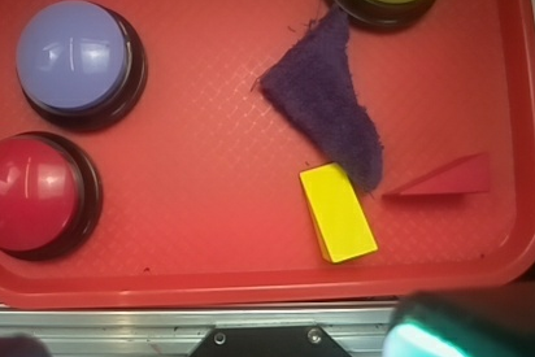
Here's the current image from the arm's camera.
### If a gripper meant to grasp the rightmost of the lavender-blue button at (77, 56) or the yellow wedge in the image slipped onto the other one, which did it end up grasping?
the lavender-blue button

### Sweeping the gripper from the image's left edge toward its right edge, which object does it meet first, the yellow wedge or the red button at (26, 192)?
the red button

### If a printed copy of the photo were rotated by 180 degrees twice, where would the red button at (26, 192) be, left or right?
left

